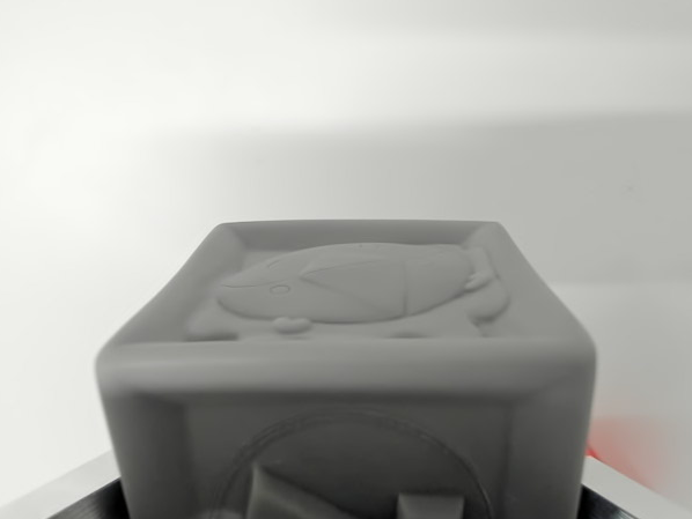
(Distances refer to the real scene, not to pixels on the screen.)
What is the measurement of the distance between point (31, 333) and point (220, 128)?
109 mm

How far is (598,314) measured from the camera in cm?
21.8

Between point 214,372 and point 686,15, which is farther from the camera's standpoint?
point 686,15

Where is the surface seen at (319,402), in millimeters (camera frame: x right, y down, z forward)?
(-3, 17, 68)

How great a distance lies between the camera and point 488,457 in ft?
0.233

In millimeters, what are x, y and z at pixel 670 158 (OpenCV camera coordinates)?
(112, -35, 202)

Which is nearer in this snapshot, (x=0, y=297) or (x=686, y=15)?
(x=686, y=15)

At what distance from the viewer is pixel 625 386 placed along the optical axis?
22.6 centimetres

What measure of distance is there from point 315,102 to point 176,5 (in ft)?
0.176

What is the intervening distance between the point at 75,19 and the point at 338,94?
0.089m

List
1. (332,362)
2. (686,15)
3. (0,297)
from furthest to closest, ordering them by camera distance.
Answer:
1. (0,297)
2. (686,15)
3. (332,362)

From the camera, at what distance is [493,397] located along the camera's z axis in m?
0.068

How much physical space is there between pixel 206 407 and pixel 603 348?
192 mm

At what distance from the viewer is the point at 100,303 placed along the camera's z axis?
0.736ft

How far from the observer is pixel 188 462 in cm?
7.3

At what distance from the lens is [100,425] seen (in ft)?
0.786

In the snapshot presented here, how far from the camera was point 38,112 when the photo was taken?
0.674 feet

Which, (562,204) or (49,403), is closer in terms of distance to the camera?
(562,204)

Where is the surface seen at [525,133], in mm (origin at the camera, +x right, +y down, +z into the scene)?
(62, -43, 201)

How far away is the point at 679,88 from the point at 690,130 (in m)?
0.015

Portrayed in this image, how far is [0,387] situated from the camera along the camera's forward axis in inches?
9.29

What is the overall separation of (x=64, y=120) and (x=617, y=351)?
217mm

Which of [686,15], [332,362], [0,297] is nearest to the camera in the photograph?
[332,362]
